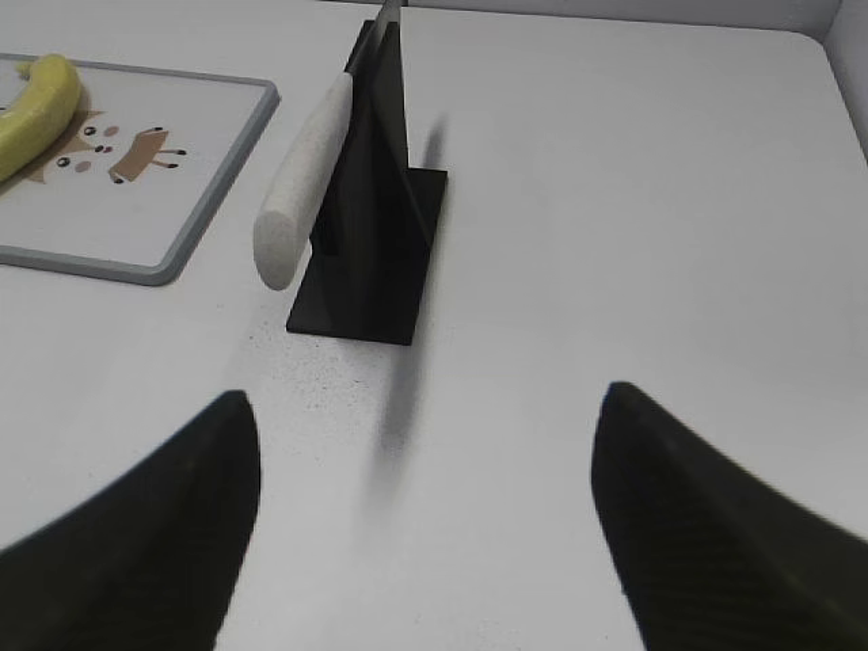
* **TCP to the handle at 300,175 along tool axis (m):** 0.17
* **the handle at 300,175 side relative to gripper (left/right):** left
